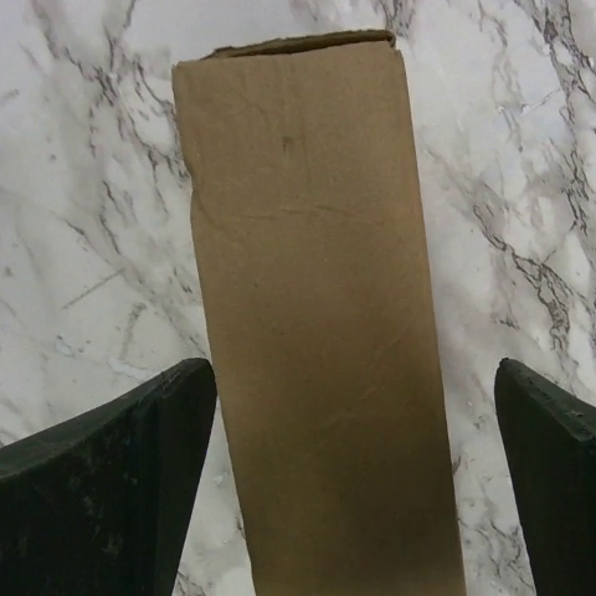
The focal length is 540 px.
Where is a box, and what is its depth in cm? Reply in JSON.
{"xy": [289, 104], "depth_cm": 11.7}
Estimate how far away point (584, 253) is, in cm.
21.1
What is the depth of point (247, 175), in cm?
12.0
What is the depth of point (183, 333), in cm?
22.2
